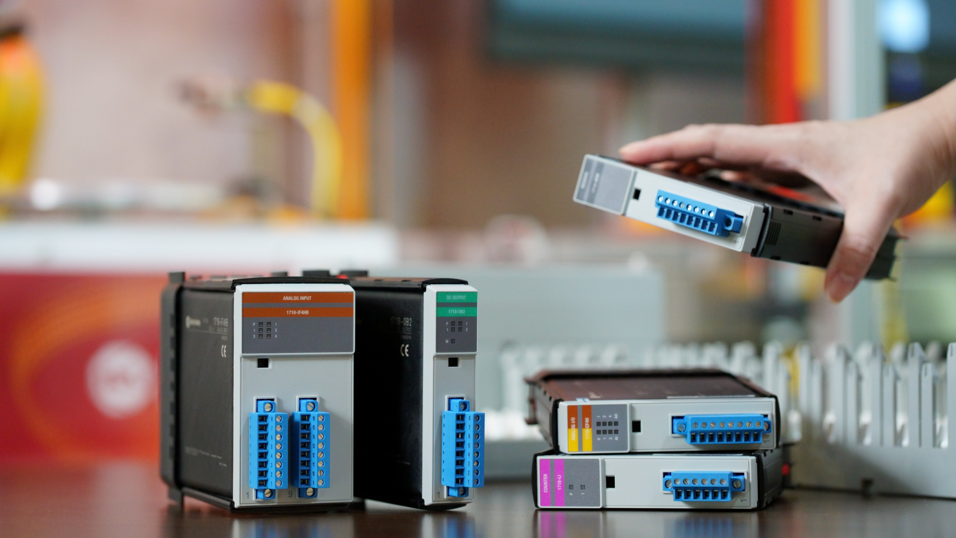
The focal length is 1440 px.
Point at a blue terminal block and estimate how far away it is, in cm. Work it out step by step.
Pixel: (462, 448)
Opposite edges: (461, 398), (463, 496)
Apparent size = √((463 − 461)² + (496 − 398)²) = 98 px
True size ≈ 4.3 cm
Distance from the camera = focal length × true size ÷ apparent size = 1440 × 4.3 ÷ 98 = 63.2 cm
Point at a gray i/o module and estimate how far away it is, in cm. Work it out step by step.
Pixel: (723, 213)
Opposite edges: (579, 178), (895, 256)
Apparent size = √((895 − 579)² + (256 − 178)²) = 325 px
True size ≈ 15.1 cm
Distance from the camera = focal length × true size ÷ apparent size = 1440 × 15.1 ÷ 325 = 66.9 cm
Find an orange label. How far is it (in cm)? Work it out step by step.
Pixel: (297, 297)
Opposite edges: (242, 298), (351, 296)
Apparent size = √((351 − 242)² + (298 − 296)²) = 109 px
True size ≈ 4.7 cm
Distance from the camera = focal length × true size ÷ apparent size = 1440 × 4.7 ÷ 109 = 62.1 cm
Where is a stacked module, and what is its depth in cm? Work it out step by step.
Pixel: (654, 440)
Opposite edges: (528, 421), (782, 452)
Apparent size = √((782 − 528)² + (452 − 421)²) = 256 px
True size ≈ 11.5 cm
Distance from the camera = focal length × true size ÷ apparent size = 1440 × 11.5 ÷ 256 = 64.7 cm
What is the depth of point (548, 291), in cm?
83.9
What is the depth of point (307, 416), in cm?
61.6
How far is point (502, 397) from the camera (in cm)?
81.6
